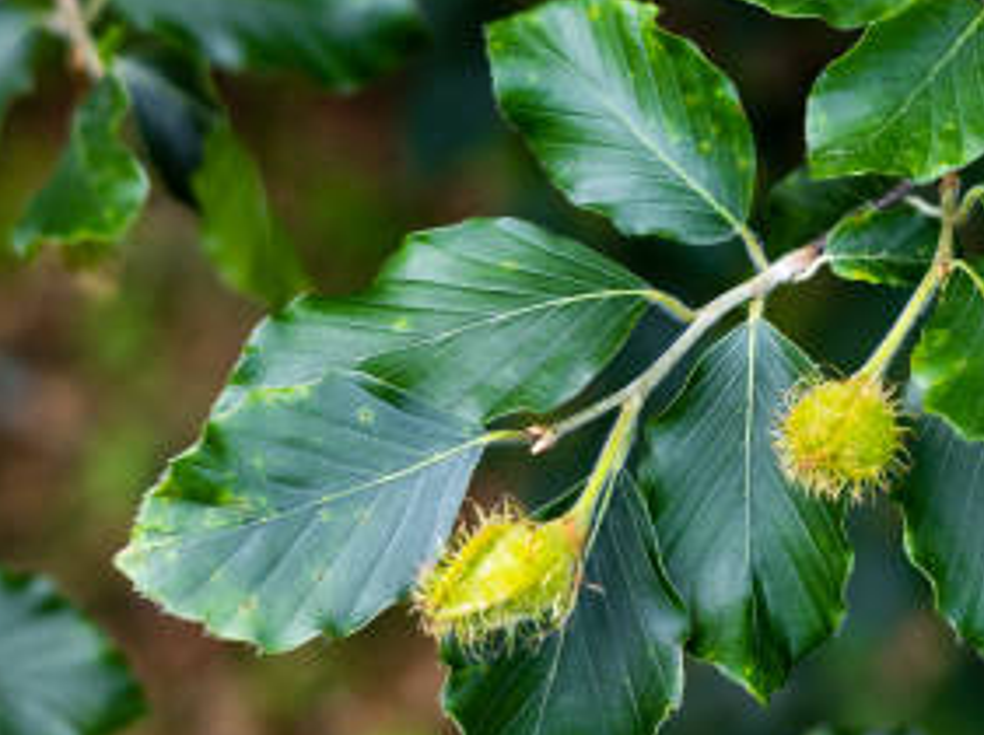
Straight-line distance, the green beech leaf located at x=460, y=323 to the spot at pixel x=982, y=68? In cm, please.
Estimated: 8.3 centimetres.
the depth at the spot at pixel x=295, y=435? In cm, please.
Close to 35.2 centimetres.
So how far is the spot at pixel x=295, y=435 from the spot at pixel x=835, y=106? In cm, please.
~8.8 centimetres
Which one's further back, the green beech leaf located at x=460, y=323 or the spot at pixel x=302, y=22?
My answer is the spot at pixel x=302, y=22.
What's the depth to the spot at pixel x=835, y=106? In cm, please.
I'd estimate 36.4 centimetres.
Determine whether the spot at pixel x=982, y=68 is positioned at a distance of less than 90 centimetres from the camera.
Yes
